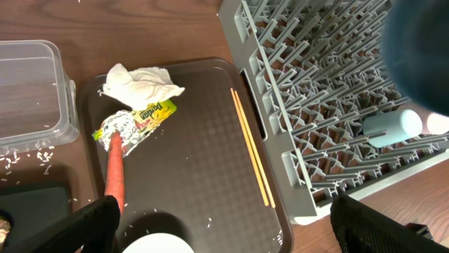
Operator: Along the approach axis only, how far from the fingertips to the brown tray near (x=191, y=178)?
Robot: About 24.9 cm.
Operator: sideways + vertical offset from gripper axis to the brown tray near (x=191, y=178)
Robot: Left by 6.2 cm and down by 18.5 cm.
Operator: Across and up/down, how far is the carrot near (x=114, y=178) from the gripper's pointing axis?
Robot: Left by 17.1 cm and down by 15.1 cm.
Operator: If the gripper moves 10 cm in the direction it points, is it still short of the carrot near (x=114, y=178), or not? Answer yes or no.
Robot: Yes.
